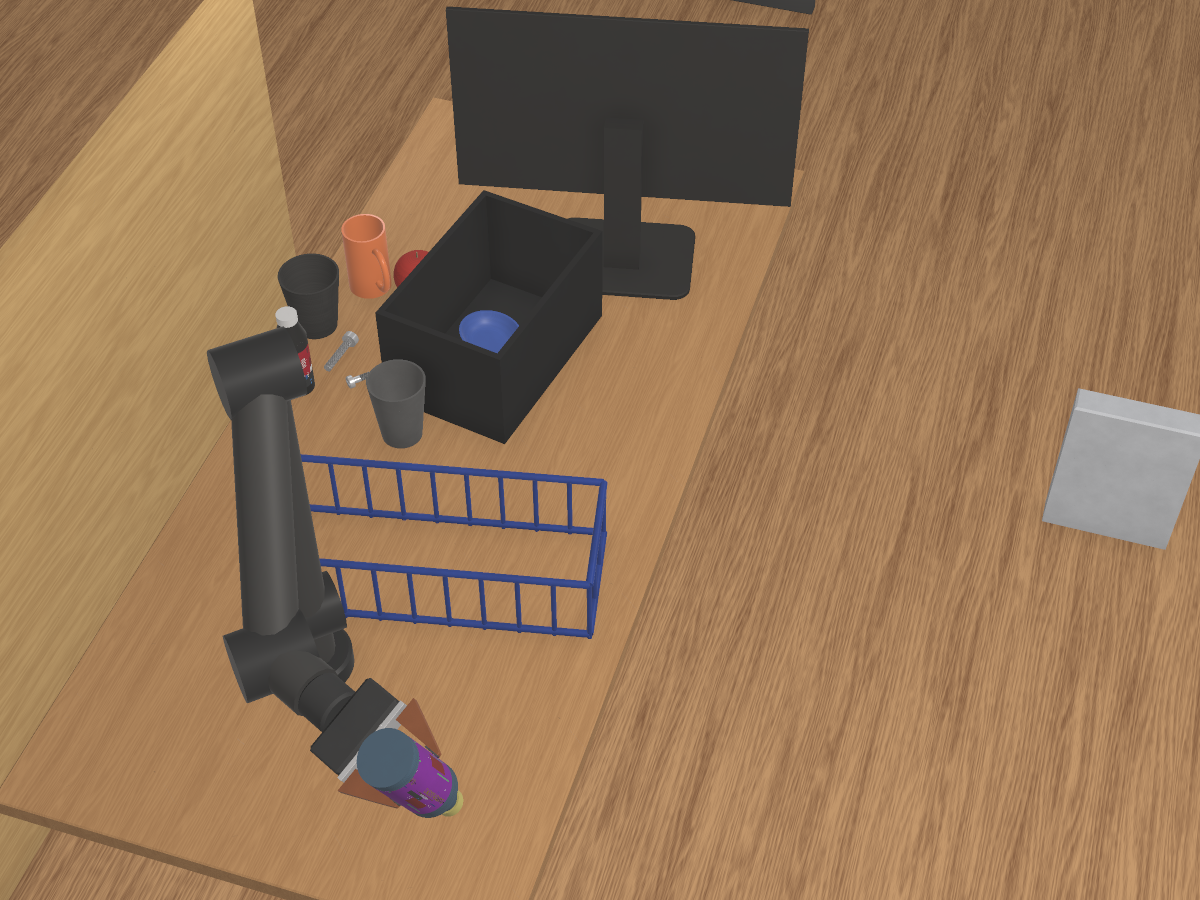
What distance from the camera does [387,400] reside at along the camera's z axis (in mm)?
2436

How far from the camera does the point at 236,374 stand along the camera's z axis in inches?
71.65

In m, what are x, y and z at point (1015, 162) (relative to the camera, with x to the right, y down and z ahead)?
(0.996, -0.689, 4.247)

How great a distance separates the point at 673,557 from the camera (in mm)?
3435

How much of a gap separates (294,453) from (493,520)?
1.703ft

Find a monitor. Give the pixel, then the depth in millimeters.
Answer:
(628, 121), 2576 millimeters

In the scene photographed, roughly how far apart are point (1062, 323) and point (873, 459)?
1.986 ft

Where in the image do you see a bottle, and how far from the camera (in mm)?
(409, 774), 1670 mm

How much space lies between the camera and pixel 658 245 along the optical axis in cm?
280.0

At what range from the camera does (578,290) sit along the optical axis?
2578 millimetres

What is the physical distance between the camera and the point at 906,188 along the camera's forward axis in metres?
4.18

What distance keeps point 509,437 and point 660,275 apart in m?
0.40

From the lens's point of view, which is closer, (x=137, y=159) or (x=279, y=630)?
(x=279, y=630)

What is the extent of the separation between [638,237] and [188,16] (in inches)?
94.12

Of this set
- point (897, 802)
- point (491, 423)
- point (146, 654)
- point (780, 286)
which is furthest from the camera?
point (780, 286)

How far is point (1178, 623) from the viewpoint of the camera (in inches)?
131.09

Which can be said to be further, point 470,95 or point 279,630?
point 470,95

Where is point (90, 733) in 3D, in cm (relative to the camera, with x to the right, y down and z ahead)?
(-63.4, 35.3, 220.3)

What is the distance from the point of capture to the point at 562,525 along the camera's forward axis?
7.919ft
